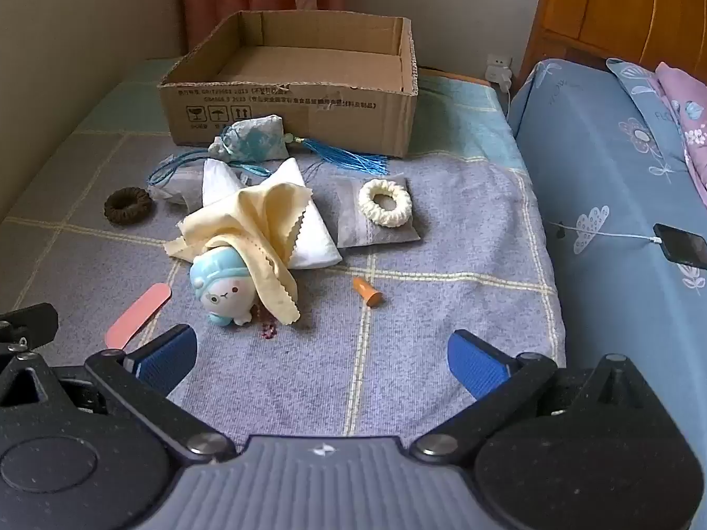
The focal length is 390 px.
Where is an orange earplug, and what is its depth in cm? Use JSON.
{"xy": [368, 290], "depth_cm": 27.7}
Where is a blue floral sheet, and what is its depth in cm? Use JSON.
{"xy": [640, 206], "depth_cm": 51.9}
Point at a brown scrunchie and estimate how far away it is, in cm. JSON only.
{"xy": [128, 206], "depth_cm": 34.3}
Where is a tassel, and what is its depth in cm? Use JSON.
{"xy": [253, 143], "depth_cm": 36.2}
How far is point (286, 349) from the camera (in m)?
0.26
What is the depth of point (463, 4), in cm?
99.0
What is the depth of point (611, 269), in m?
0.56
